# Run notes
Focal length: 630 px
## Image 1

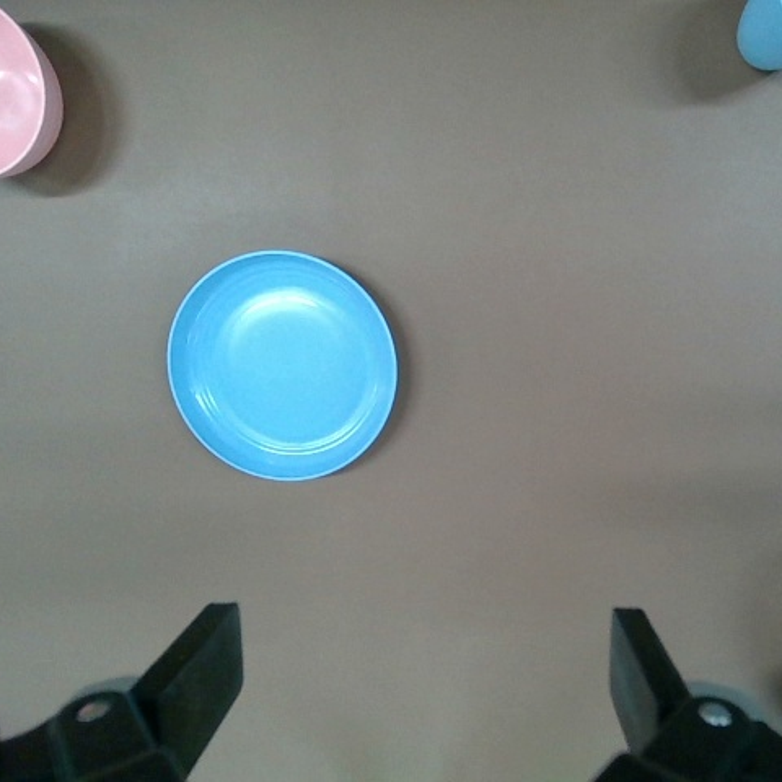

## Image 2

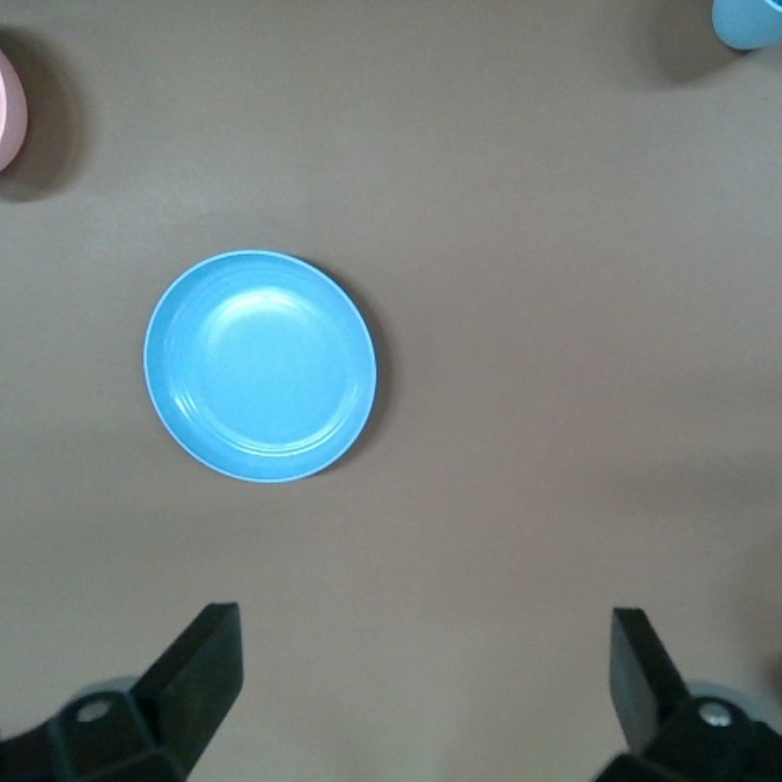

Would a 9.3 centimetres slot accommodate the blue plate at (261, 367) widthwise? no
